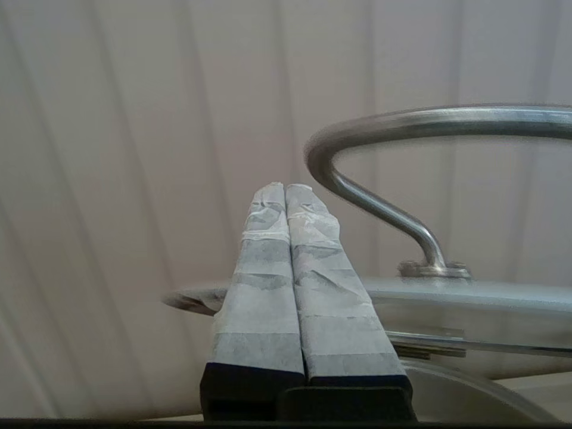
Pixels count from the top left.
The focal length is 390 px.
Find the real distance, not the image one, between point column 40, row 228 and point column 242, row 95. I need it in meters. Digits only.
0.259
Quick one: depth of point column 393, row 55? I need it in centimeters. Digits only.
35.6
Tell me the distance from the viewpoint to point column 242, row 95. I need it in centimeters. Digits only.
36.0
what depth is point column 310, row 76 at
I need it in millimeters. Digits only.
358
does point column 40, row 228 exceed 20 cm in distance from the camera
Yes
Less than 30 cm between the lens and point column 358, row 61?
No
